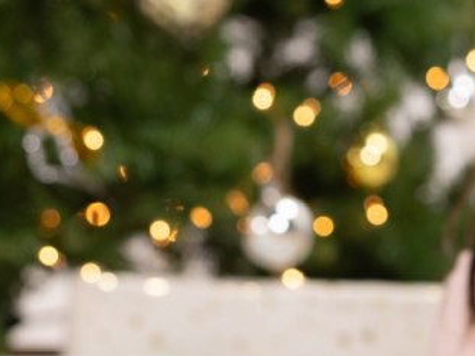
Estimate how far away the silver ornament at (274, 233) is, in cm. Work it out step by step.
Opposite edges: (273, 185), (273, 272)
True span ~ 6.0 cm
Span in pixels = 272 - 185 = 87 px
Focal length ~ 2850 px
Distance from the camera = focal length * true span / span in pixels = 2850 * 6.0 / 87 = 196.6 cm
